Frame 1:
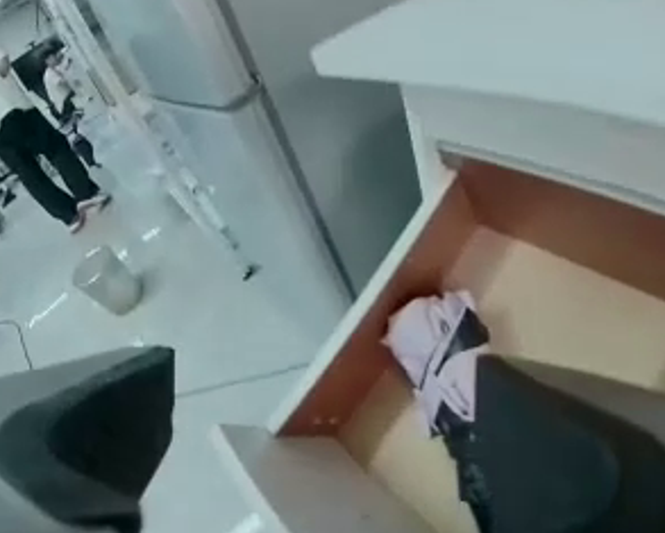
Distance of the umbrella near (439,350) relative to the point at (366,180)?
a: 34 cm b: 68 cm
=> a: 34 cm
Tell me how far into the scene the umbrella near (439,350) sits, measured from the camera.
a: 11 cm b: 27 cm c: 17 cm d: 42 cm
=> b: 27 cm
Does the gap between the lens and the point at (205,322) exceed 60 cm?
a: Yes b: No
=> a: Yes
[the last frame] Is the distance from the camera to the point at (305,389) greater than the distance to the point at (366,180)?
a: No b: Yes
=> a: No
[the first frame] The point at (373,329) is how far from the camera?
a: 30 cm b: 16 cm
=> a: 30 cm
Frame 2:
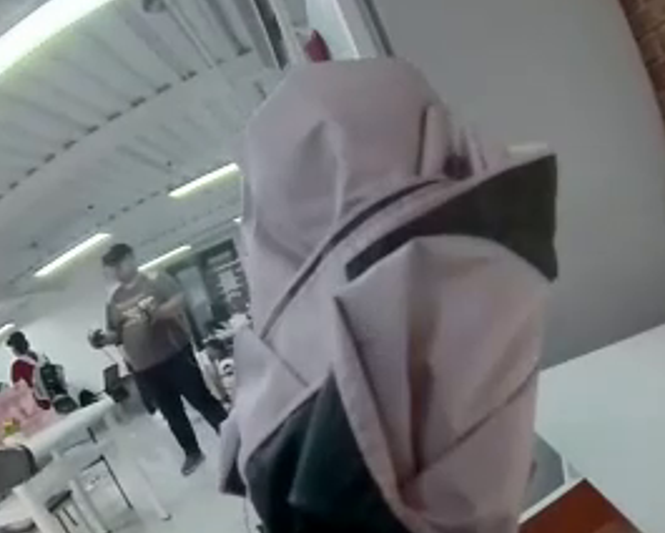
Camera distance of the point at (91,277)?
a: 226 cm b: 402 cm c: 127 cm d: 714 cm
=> b: 402 cm
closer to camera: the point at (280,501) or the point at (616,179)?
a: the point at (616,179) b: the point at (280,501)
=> b: the point at (280,501)
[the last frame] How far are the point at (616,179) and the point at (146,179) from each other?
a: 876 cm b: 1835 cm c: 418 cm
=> c: 418 cm
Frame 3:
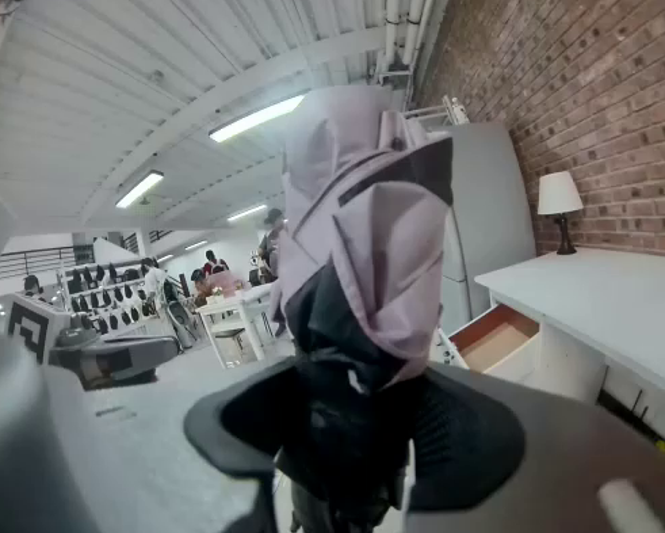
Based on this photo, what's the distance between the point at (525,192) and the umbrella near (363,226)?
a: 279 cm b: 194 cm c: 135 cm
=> c: 135 cm
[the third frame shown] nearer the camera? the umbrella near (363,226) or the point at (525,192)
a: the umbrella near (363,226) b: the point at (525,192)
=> a: the umbrella near (363,226)
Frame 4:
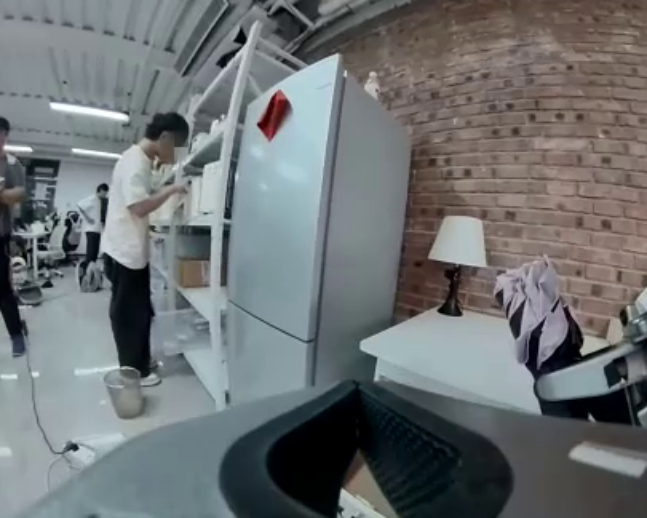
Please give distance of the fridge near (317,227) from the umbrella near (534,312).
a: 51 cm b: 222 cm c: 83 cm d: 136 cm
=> a: 51 cm
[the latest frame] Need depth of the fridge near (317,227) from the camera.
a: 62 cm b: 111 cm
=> a: 62 cm
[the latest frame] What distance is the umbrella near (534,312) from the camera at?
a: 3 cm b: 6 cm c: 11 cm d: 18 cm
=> d: 18 cm
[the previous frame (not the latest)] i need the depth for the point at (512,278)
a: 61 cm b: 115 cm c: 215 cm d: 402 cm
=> a: 61 cm
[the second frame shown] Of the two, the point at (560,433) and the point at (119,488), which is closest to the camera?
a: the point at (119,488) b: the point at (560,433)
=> b: the point at (560,433)
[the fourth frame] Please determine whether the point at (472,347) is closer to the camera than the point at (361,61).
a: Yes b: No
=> a: Yes
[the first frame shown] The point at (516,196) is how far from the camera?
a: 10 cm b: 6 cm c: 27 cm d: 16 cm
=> c: 27 cm
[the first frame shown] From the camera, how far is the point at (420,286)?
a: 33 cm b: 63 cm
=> a: 33 cm
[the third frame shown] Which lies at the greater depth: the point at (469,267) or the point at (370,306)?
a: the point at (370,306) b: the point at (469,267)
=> b: the point at (469,267)
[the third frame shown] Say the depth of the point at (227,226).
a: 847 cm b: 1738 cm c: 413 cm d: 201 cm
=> c: 413 cm
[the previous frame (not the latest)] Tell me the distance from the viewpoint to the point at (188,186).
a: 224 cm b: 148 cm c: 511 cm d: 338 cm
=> d: 338 cm
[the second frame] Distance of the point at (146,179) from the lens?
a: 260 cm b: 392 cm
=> b: 392 cm
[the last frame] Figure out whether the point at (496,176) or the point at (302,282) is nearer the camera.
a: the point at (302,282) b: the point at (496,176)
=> a: the point at (302,282)
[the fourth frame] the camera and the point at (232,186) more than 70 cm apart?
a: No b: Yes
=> b: Yes
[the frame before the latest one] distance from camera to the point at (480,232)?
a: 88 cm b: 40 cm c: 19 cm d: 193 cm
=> a: 88 cm
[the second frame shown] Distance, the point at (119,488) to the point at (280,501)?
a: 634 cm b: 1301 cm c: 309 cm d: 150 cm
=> c: 309 cm
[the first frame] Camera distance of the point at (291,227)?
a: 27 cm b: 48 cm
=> b: 48 cm
